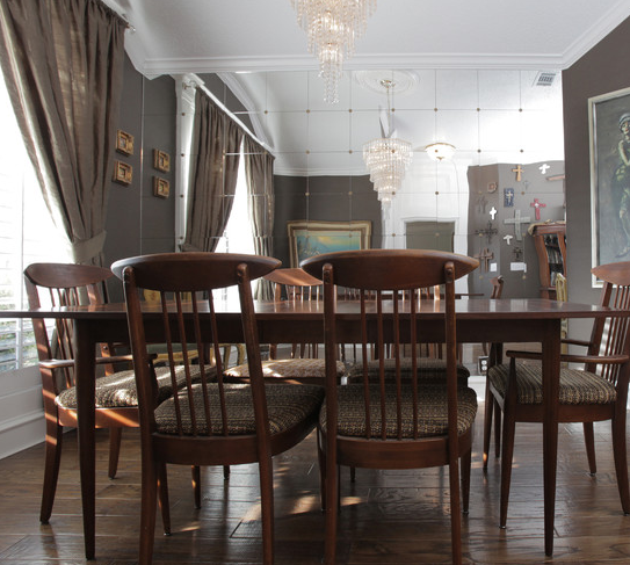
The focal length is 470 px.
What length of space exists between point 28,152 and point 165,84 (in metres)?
2.08

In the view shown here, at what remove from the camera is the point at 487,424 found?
2239 millimetres

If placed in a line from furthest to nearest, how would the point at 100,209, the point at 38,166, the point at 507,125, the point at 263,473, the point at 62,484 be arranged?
the point at 507,125
the point at 100,209
the point at 38,166
the point at 62,484
the point at 263,473

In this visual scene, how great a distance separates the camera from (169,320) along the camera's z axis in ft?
5.15

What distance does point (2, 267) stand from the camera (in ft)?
8.60

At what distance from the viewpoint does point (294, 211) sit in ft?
14.7

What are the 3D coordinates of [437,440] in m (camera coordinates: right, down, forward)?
(0.35, 0.45, 1.37)

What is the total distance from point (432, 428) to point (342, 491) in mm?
878

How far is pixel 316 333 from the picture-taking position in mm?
1568

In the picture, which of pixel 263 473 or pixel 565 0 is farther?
pixel 565 0

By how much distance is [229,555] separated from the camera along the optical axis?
62.5 inches

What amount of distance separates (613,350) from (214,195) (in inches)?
141

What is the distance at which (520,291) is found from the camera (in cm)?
438

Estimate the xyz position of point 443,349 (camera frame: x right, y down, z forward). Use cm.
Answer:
(103, 53, 380)

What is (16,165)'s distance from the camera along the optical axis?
2.76m

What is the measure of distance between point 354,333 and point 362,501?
0.84 metres

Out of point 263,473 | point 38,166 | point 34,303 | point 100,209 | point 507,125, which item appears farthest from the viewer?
point 507,125

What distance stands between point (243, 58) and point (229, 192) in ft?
4.04

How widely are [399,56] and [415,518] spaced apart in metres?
3.78

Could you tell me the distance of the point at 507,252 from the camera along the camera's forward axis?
4324 mm

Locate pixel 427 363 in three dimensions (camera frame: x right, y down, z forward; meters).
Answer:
(0.54, 0.39, 2.30)

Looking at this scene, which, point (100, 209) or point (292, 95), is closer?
point (100, 209)

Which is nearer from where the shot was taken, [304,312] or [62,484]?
[304,312]
